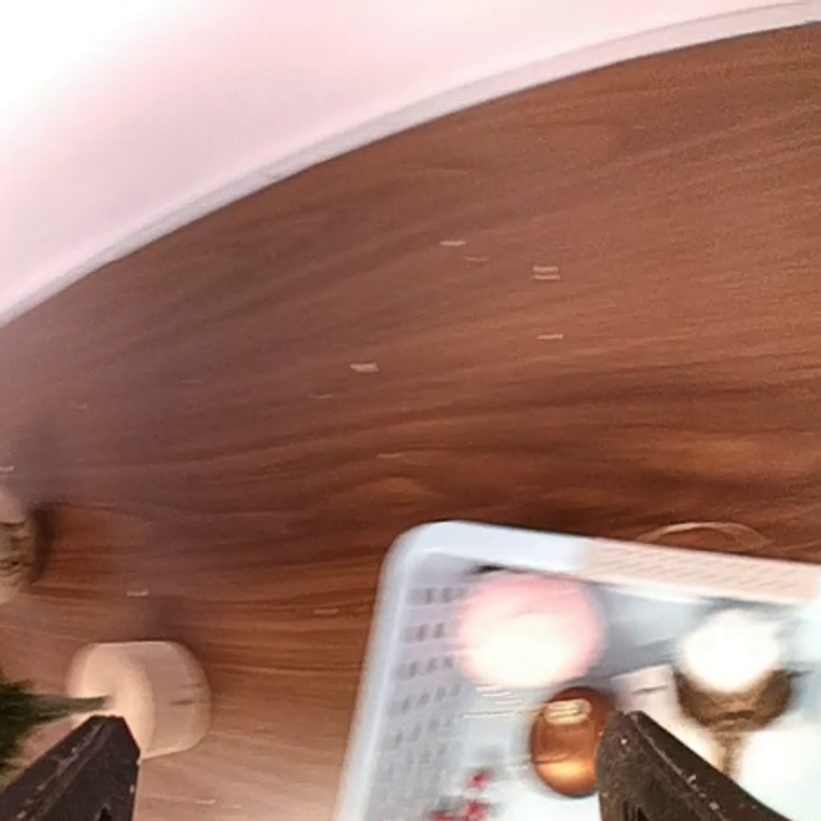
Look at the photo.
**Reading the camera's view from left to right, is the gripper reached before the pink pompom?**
yes

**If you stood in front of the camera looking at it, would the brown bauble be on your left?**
yes

